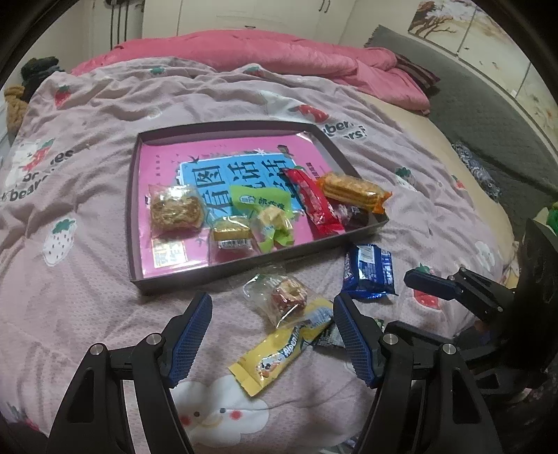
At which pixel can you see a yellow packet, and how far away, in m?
[279, 356], 0.150 m

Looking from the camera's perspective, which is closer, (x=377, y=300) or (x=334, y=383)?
(x=334, y=383)

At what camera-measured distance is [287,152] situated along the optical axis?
0.325m

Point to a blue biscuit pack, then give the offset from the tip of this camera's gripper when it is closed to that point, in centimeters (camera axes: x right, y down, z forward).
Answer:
(369, 271), offset (10.4, 0.1, 8.9)

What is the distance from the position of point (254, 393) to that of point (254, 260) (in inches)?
4.37

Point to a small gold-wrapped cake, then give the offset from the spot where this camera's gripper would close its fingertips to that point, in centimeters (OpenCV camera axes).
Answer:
[232,233], offset (-3.8, -4.0, 6.3)

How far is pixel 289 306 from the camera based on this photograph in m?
0.162

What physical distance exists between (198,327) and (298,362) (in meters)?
0.117

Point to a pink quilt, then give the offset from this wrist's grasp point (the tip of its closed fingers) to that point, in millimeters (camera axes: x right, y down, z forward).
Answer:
[279,53], offset (16, -681, 412)

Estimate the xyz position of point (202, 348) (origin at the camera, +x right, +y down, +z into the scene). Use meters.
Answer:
(-0.060, 0.091, 0.157)

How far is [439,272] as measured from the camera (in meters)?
0.244

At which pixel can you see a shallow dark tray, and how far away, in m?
(134,216), 0.191 m

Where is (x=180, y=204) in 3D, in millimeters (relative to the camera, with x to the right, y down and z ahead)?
(-92, -34, 194)

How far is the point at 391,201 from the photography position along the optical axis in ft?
1.032

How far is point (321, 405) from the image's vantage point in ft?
0.496

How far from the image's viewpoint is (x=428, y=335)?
10.7 cm

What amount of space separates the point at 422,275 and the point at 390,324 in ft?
0.217

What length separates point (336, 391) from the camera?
16.0 cm

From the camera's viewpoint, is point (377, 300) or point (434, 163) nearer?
point (377, 300)

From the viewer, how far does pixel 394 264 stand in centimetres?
25.5

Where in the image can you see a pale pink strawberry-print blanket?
[87, 115]

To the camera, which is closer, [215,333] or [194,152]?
[215,333]

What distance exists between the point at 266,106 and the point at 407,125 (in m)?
0.683
